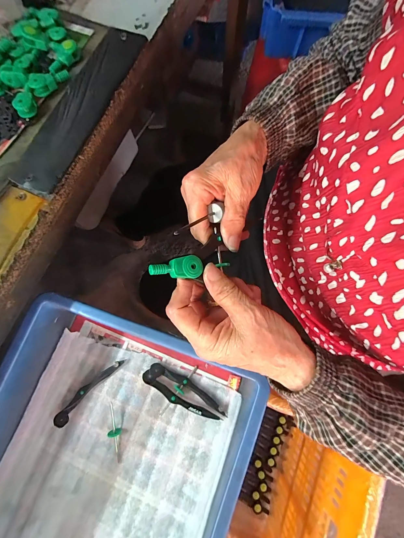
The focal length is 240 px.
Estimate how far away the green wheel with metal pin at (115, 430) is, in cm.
31.2
